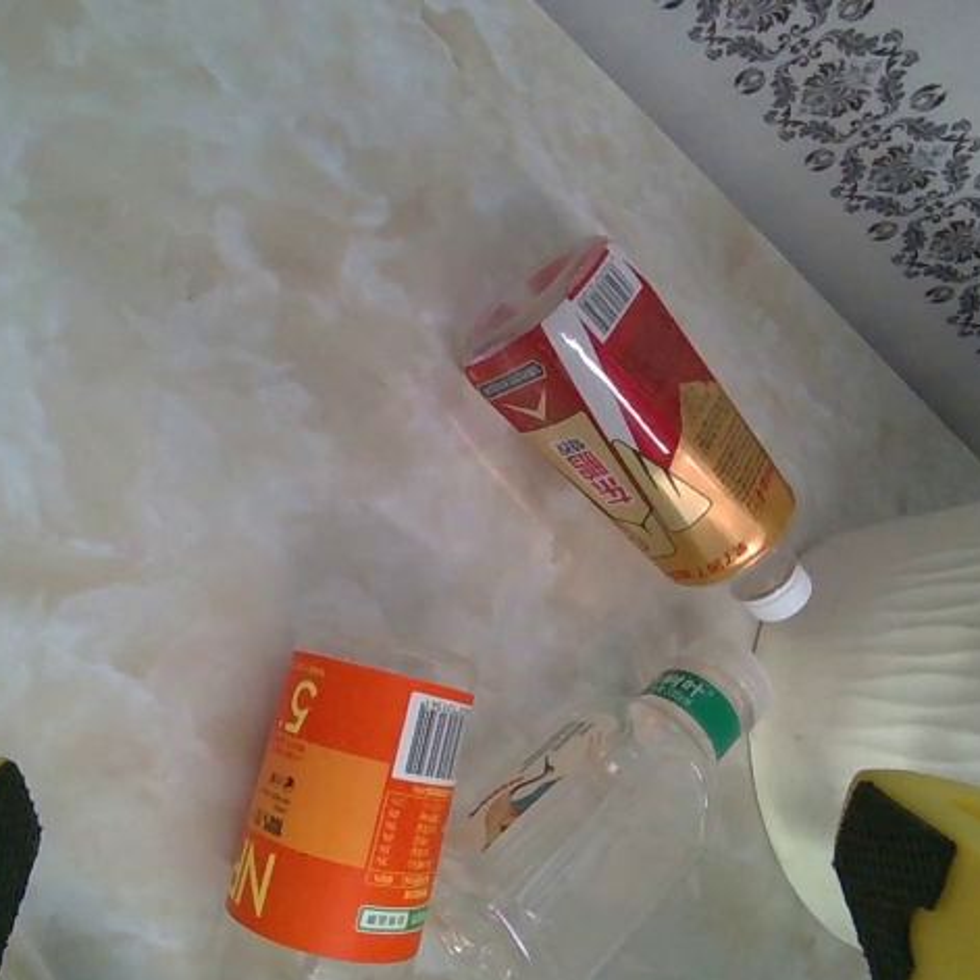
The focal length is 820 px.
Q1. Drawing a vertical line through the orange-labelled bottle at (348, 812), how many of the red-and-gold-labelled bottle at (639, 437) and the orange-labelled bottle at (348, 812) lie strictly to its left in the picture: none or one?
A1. none

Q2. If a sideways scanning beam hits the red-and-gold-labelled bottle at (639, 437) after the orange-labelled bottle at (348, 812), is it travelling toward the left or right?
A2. right

